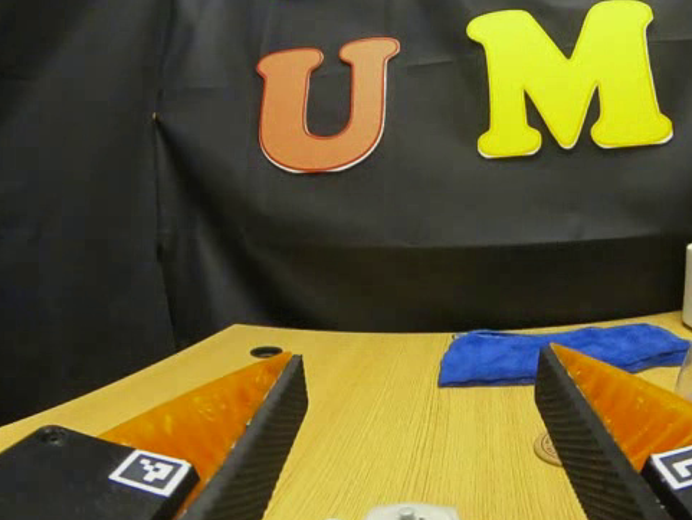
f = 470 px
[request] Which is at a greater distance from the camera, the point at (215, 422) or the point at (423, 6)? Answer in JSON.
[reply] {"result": "point at (423, 6)"}
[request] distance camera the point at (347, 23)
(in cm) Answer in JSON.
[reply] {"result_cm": 75.9}
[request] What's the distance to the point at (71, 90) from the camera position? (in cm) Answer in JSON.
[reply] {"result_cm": 74.2}
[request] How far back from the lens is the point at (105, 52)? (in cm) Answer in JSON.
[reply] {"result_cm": 78.8}
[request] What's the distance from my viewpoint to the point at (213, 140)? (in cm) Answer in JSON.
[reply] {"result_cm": 84.9}
